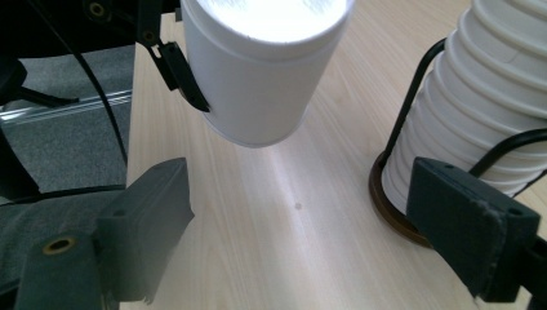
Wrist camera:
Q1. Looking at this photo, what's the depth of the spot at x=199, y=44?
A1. 12 cm

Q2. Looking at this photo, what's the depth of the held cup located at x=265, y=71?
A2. 12 cm

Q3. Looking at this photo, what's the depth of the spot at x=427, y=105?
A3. 18 cm

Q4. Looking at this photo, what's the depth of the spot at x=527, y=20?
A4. 12 cm

